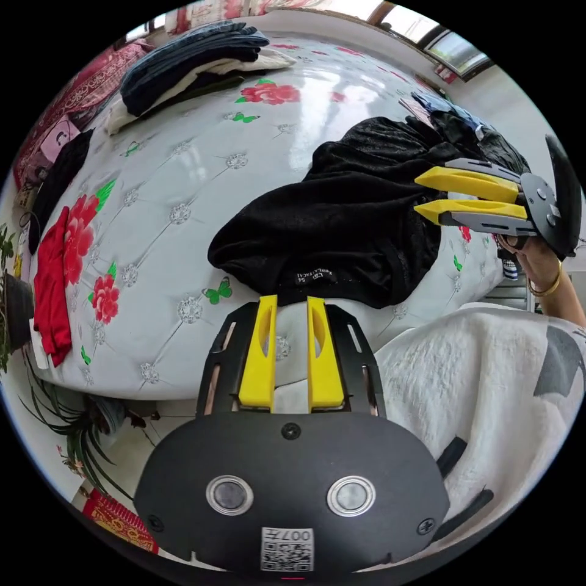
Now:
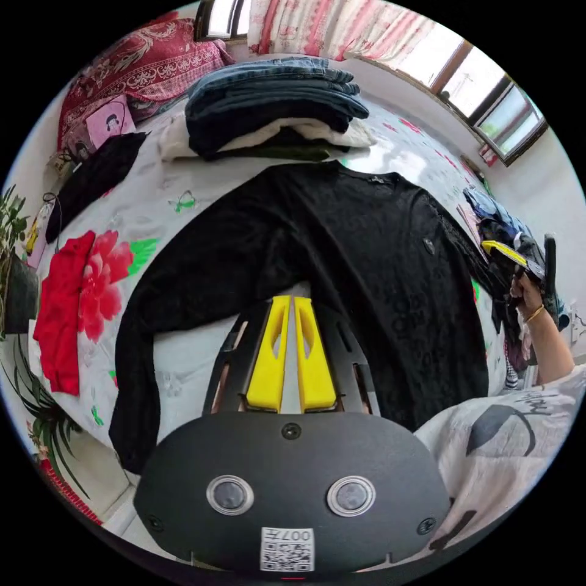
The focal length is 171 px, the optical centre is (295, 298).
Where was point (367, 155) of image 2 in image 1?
[288, 73]
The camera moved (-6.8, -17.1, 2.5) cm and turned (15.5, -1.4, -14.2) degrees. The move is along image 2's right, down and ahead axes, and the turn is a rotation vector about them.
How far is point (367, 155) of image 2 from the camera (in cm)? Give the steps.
Match in image 1: (288, 73)
Lens distortion: too large to triangulate
Estimated depth ≈ 37.9 cm
